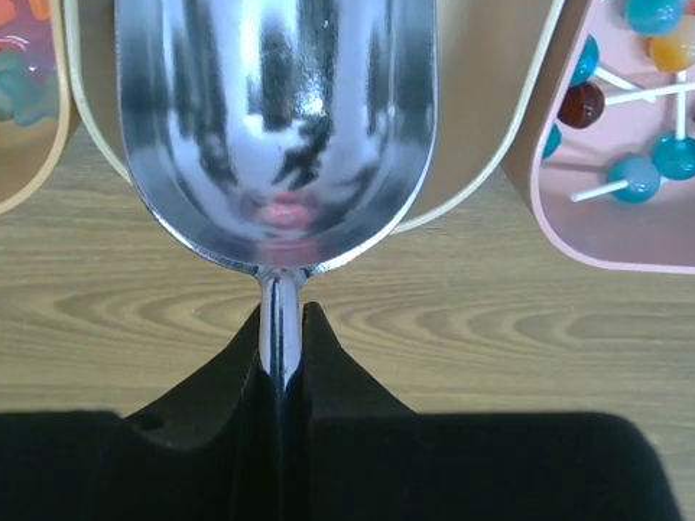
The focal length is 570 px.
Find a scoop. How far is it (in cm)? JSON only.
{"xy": [276, 10], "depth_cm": 9.9}
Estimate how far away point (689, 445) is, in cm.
29.0
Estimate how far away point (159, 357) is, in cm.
23.0
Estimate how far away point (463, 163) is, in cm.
14.8
